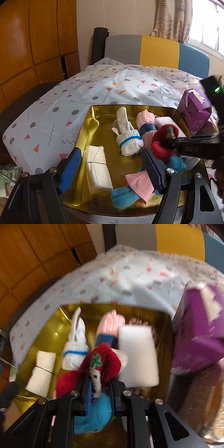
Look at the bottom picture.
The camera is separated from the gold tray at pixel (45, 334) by 24 centimeters.
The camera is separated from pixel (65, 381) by 11 centimeters.
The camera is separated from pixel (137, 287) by 30 centimeters.
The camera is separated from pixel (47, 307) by 39 centimeters.
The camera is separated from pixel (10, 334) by 38 centimeters.
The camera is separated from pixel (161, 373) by 15 centimeters.
